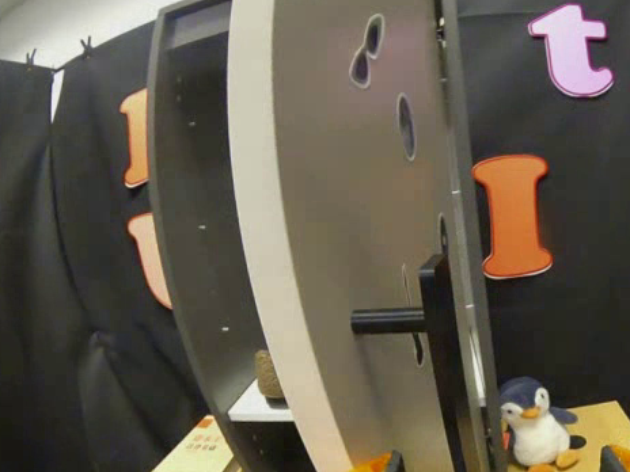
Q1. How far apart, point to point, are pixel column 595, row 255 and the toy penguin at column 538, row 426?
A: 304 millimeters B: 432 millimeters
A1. B: 432 millimeters

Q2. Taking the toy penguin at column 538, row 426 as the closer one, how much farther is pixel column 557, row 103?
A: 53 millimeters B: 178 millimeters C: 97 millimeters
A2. B: 178 millimeters

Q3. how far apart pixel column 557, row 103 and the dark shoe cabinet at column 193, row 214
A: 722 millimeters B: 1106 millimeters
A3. A: 722 millimeters

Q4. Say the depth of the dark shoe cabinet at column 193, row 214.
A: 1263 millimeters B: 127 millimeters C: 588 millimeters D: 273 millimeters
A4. C: 588 millimeters

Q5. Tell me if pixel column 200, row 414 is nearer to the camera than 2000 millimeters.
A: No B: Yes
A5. B: Yes

